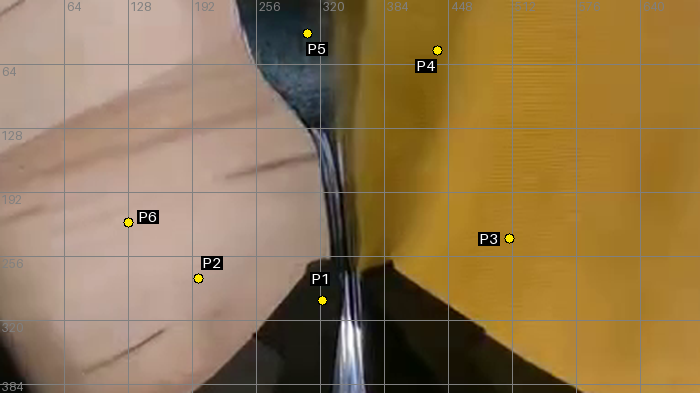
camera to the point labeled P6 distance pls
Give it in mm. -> about 149 mm
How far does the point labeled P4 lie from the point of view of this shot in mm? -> about 126 mm
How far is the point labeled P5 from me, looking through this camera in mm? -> about 97 mm
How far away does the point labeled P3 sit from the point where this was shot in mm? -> about 133 mm
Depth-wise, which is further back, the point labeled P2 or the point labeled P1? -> the point labeled P2
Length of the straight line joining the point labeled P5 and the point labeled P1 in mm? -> about 43 mm
